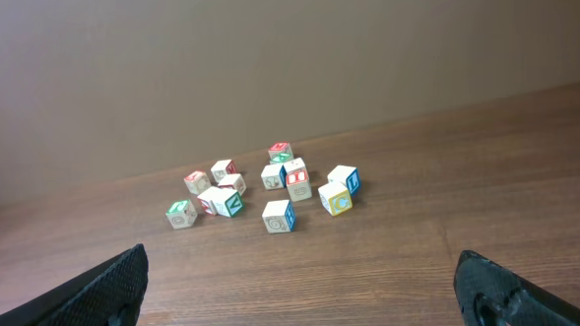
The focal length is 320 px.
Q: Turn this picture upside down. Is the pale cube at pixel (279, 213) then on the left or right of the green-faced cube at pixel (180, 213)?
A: Left
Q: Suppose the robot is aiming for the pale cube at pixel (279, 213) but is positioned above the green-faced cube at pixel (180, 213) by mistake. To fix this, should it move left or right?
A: Right
